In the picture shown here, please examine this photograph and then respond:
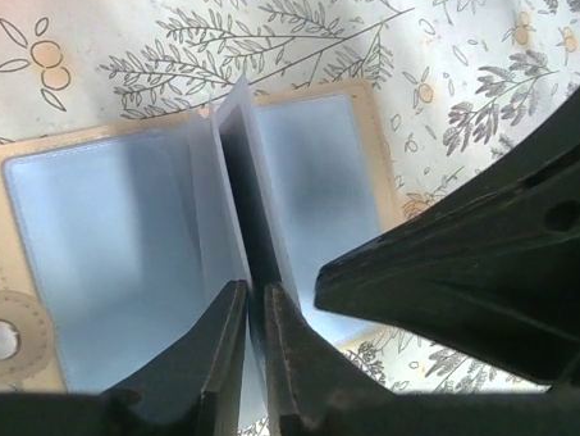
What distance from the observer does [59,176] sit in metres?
0.170

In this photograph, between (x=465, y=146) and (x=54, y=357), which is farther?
(x=465, y=146)

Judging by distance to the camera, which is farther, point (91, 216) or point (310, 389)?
point (91, 216)

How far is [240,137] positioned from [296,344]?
66 mm

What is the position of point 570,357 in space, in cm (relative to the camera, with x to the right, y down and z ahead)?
(8.3, 4.1, 16.7)

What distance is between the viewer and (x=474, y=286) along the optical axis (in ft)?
0.548

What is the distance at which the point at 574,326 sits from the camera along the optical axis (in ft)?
0.529

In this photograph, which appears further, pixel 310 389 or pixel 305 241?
pixel 305 241

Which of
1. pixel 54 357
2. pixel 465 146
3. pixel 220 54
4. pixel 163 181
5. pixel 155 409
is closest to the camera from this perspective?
pixel 155 409

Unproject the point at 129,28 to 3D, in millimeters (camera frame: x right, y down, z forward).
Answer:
(-56, -66, 189)

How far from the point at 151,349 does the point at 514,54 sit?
0.816 ft

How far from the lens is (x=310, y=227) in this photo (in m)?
0.221

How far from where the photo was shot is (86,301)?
170 millimetres

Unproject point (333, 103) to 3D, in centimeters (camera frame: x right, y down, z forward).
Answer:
(1.8, -4.8, 23.4)

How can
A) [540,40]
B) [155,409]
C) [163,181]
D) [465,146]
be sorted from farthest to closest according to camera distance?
[540,40] → [465,146] → [163,181] → [155,409]

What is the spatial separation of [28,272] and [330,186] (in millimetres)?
119

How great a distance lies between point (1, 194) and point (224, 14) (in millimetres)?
105

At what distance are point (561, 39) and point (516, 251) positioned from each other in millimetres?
233

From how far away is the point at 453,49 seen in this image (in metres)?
0.280

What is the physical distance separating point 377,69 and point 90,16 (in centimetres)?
12.6

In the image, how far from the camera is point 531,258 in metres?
0.157

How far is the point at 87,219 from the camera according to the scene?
6.78 inches

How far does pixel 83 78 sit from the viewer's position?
0.179 m
